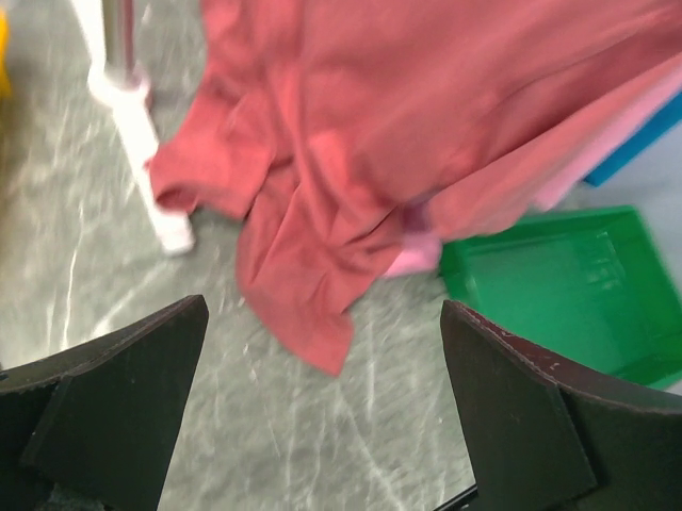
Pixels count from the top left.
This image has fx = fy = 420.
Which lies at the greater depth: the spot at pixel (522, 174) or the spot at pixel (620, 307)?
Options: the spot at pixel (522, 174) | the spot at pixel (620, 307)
the spot at pixel (620, 307)
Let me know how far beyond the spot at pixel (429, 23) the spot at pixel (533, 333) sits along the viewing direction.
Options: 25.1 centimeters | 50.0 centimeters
25.1 centimeters
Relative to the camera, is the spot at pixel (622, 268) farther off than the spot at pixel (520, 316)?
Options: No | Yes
Yes
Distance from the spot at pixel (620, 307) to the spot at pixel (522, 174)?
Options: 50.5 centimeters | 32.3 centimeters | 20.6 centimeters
50.5 centimeters
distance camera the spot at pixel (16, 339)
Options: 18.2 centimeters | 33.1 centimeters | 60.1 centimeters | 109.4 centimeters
33.1 centimeters
